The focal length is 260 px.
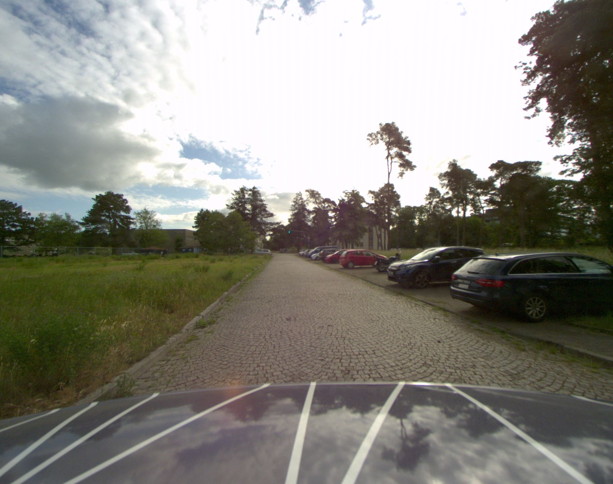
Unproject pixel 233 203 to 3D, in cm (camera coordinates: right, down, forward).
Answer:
(-2139, -1133, 7900)

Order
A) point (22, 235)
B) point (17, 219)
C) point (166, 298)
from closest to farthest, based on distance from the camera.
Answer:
point (166, 298) < point (17, 219) < point (22, 235)

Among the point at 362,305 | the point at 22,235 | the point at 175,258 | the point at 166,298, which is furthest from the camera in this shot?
the point at 22,235

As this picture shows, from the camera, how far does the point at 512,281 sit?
530cm

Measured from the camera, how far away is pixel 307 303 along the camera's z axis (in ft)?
26.1

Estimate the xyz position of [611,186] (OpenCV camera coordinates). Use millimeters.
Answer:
(23305, -4175, 19458)

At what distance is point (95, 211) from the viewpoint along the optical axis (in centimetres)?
7495

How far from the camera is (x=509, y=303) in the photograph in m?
5.14

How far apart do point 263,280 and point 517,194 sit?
2648 inches

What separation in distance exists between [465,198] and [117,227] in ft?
295

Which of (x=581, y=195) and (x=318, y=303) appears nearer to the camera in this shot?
(x=318, y=303)

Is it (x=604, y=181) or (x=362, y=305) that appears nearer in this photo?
(x=362, y=305)

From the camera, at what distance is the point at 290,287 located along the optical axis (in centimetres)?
1118

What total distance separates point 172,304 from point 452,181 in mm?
63151

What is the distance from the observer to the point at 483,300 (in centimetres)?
550

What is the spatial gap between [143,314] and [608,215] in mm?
29132

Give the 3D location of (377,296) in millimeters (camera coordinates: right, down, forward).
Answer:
(2505, 1934, 9126)

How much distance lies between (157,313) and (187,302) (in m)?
0.81

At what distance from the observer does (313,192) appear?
80.0m

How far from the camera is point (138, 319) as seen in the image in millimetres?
5197

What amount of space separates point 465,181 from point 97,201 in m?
95.2

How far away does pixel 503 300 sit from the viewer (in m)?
5.22

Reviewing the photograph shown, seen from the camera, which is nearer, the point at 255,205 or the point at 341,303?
the point at 341,303
